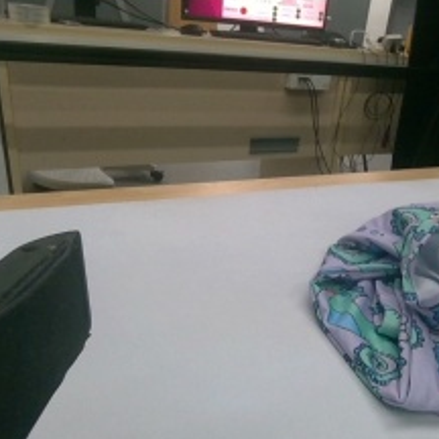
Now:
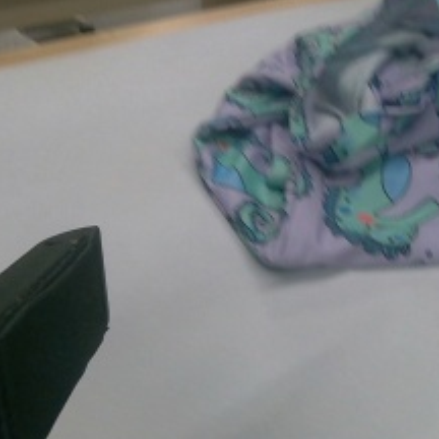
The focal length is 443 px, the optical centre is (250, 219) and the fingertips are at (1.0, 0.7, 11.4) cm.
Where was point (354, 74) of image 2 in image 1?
out of view
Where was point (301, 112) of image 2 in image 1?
[408, 273]
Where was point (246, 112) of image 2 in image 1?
[353, 267]
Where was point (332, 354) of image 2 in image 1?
out of view
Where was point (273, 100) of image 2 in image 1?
[373, 260]
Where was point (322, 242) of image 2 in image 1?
out of view
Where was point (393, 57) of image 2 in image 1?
out of view
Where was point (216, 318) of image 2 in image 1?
out of view
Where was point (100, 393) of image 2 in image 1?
out of view
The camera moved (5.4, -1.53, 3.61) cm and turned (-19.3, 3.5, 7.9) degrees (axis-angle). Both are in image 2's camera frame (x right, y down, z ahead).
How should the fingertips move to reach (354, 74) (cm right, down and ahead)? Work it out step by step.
Same point in image 1: out of view, so can't triangulate
Depth by eye: about 24.8 cm
Right of the camera = (x - centre x) * depth / focal length = (354 - 250) * 24.8 / 443 = 5.8 cm
Down from the camera = (y - centre y) * depth / focal length = (74 - 219) * 24.8 / 443 = -8.1 cm
From the fingertips = (right, down, depth) - fingertips = (5.8, -8.1, 24.8) - (1.0, 0.7, 11.4) = (4.8, -8.8, 13.4) cm
Is that point where the fingertips would close? no
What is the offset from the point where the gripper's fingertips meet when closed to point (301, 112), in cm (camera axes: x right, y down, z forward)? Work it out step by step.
Same point in image 1: (408, 273)
Lens distortion: small
With the camera's turn undone = (408, 273) rotated by (19.3, -3.5, -7.9) degrees = (377, 102)
Disparity in x = 377 - 301 = 76 px
Pixels from centre = 377 - 250 = 127 px
Depth = (focal length * move right - pixels from centre * move ahead) / disparity = (443 * 5.4 - 127 * 3.61) / 76 = (2392.2 - 458.47) / 76 = 1933.73 / 76 = 25.4 cm
Right of the camera = (x - centre x) * depth / focal length = (301 - 250) * 25.4 / 443 = 2.9 cm
Down from the camera = (y - centre y) * depth / focal length = (112 - 219) * 25.4 / 443 = -6.1 cm
From the fingertips = (right, down, depth) - fingertips = (2.9, -6.1, 25.4) - (1.0, 0.7, 11.4) = (1.9, -6.8, 14.0) cm
Is that point where the fingertips would close? no
